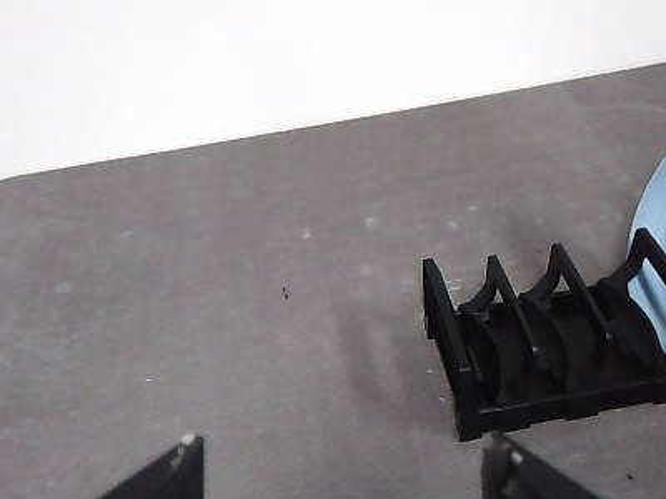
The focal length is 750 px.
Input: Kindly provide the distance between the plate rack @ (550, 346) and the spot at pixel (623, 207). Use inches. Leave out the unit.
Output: 8.4
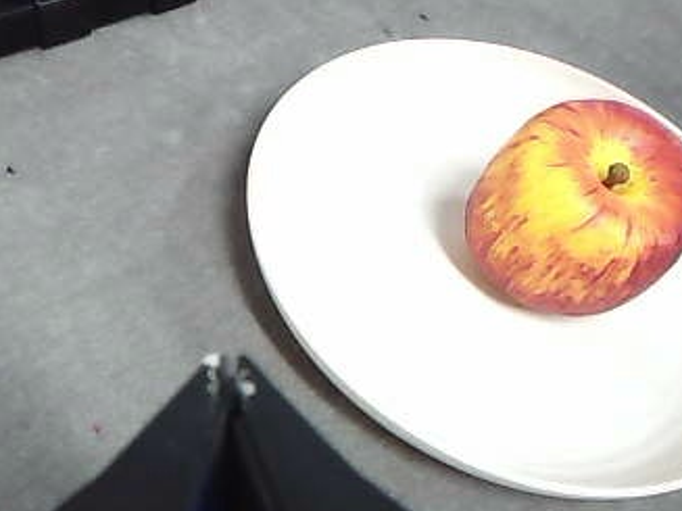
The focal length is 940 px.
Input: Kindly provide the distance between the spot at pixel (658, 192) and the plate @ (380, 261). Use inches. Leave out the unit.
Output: 3.8
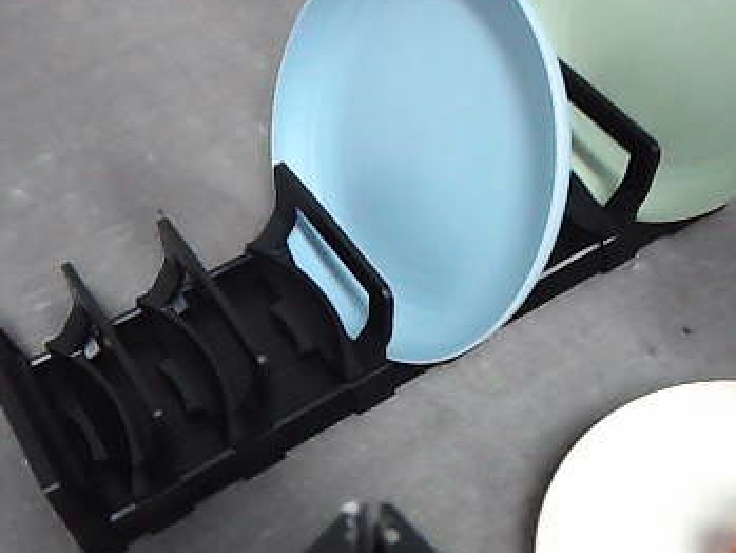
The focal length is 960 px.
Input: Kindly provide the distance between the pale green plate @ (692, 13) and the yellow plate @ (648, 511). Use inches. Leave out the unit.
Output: 9.9
